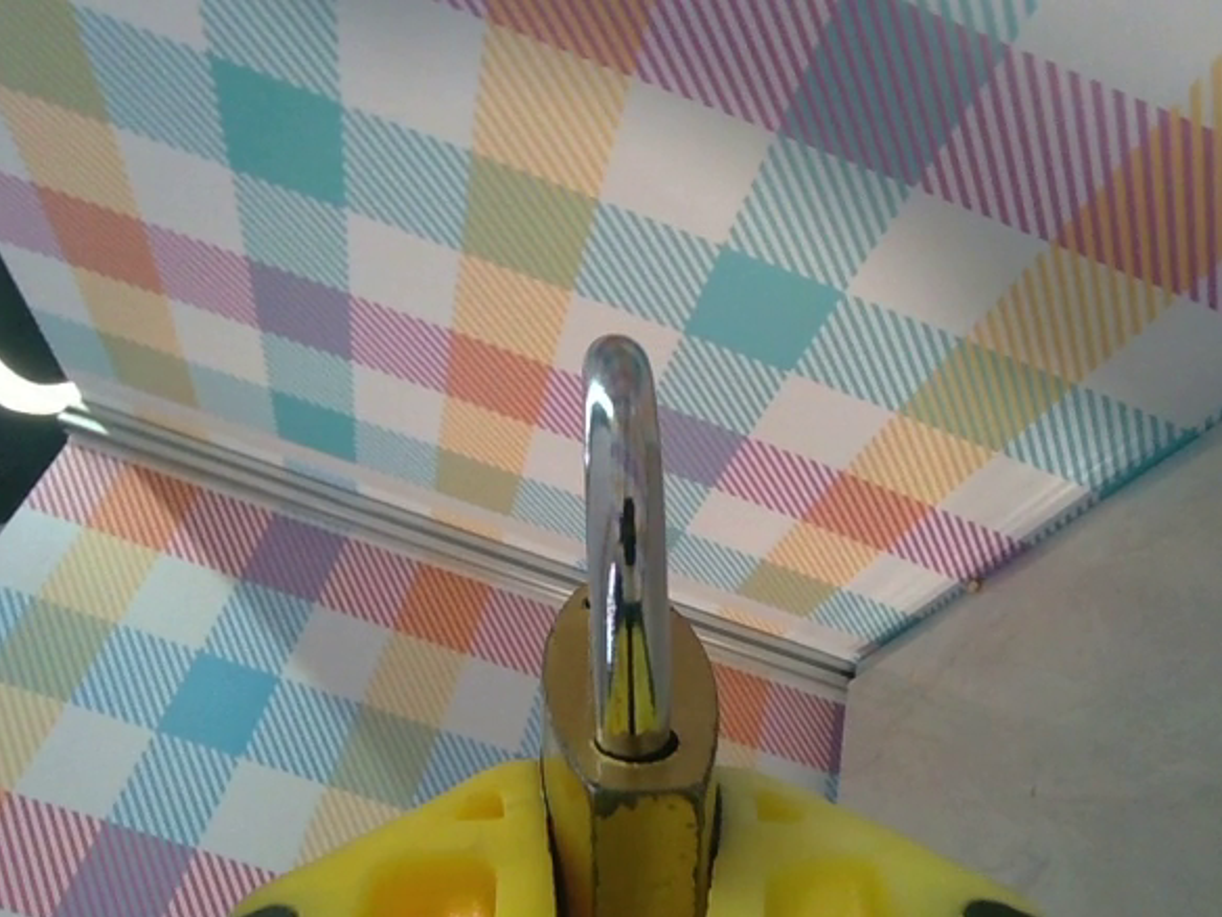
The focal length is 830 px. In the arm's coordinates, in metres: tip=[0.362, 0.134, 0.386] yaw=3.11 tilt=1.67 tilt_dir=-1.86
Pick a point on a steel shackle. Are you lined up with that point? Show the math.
Steel shackle: pixel (620, 534)
Going straight down, the gripper lands: right of the picture
Gap right in the picture ≈ 0.034 m, after correcting for the viewing angle (in raw pixels, the point is left of the landing spot)
Gap up in the picture ≈ -0.017 m
Picture right, in the arm's axes = (cos(yaw), sin(yaw)) = (cos(3.11), sin(3.11)) = (-1.000, 0.032)
Picture up, in the arm's axes = (-sin(yaw), cos(yaw)) = (-0.032, -1.000)
Move = gap right · picture right + gap up · picture up = 0.034 · (-1.000, 0.032) + (-0.017) · (-0.032, -1.000) = (-0.033, 0.018) m
Goal = tip + move = (0.362, 0.134) + (-0.033, 0.018) = (0.329, 0.152) m
Distance to move = √((-0.033)² + 0.018²) = 0.038 m
Lined up (within 0.02 m)? 0.038 ≥ 0.02, so no
